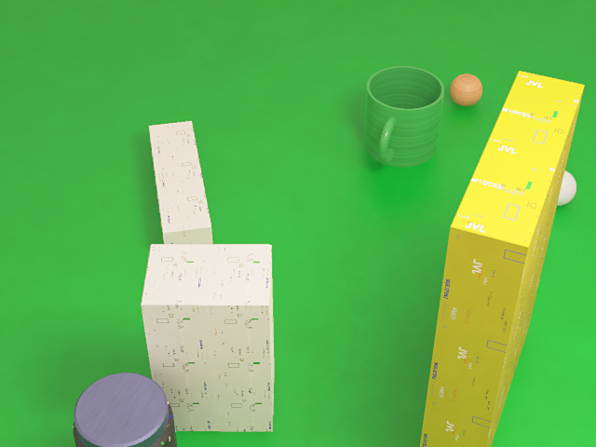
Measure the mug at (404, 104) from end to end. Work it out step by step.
Physical span: about 11.9 cm
Edges: (401, 166), (406, 66)
Apparent span = sqrt((406 - 401)^2 + (166 - 66)^2) = 100 px
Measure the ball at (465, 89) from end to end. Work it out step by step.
Physical span: about 3.9 cm
Edges: (454, 101), (477, 78)
Apparent span = sqrt((477 - 454)^2 + (101 - 78)^2) = 33 px
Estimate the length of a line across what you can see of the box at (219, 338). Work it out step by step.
Physical span: about 10.1 cm
Edges: (146, 338), (273, 338)
Apparent span = 273 - 146 = 127 px
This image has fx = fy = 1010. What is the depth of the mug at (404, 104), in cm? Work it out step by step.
Depth = focal length * physical span / apparent span = 1010 * 11.9 / 100 = 120.2 cm
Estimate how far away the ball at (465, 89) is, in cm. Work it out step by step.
Depth = focal length * physical span / apparent span = 1010 * 3.9 / 33 = 119.4 cm
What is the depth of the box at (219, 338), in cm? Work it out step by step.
Depth = focal length * physical span / apparent span = 1010 * 10.1 / 127 = 80.3 cm
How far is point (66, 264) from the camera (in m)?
1.046
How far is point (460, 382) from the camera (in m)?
0.759
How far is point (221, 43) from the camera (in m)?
1.360
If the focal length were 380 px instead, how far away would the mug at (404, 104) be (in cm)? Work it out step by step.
Depth = focal length * physical span / apparent span = 380 * 11.9 / 100 = 45.2 cm
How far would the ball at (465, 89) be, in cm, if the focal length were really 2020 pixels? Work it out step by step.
Depth = focal length * physical span / apparent span = 2020 * 3.9 / 33 = 238.7 cm
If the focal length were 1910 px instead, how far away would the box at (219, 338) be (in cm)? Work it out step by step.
Depth = focal length * physical span / apparent span = 1910 * 10.1 / 127 = 151.9 cm
